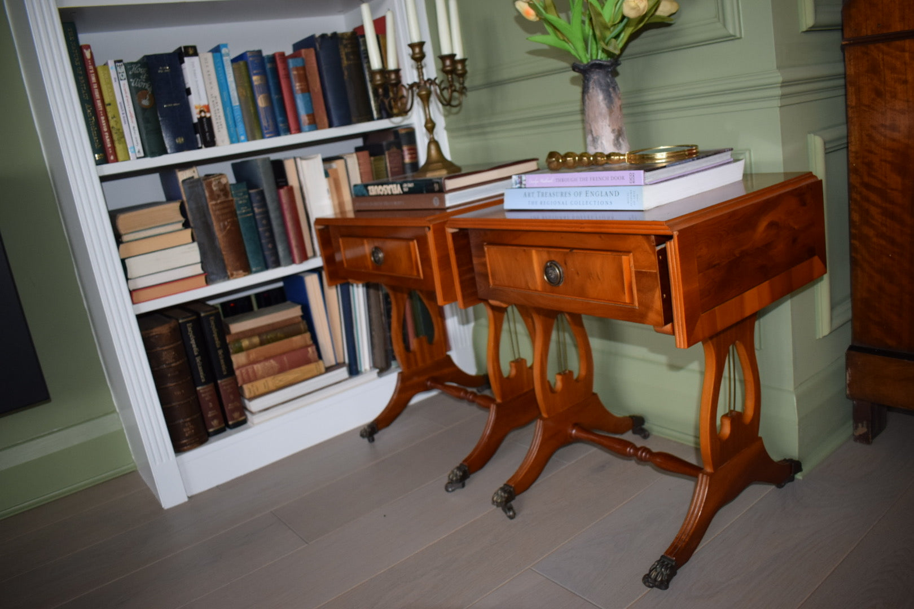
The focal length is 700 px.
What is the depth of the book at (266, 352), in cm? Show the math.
Edges: (232, 362), (310, 337)
Actual span ≈ 21.8 cm
Apparent span = √((310 − 232)² + (362 − 337)²) = 82 px
Depth = focal length × actual span ÷ apparent span = 700 × 21.8 ÷ 82 = 186.1 cm
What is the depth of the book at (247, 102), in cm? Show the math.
Edges: (237, 57), (255, 139)
Actual span ≈ 21.2 cm
Apparent span = √((255 − 237)² + (139 − 57)²) = 84 px
Depth = focal length × actual span ÷ apparent span = 700 × 21.2 ÷ 84 = 176.7 cm
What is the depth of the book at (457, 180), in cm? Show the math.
Edges: (353, 194), (538, 166)
Actual span ≈ 40.2 cm
Apparent span = √((538 − 353)² + (194 − 166)²) = 187 px
Depth = focal length × actual span ÷ apparent span = 700 × 40.2 ÷ 187 = 150.5 cm
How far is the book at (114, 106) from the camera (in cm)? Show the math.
Edges: (102, 64), (124, 160)
Actual span ≈ 22.5 cm
Apparent span = √((124 − 102)² + (160 − 64)²) = 98 px
Depth = focal length × actual span ÷ apparent span = 700 × 22.5 ÷ 98 = 160.7 cm
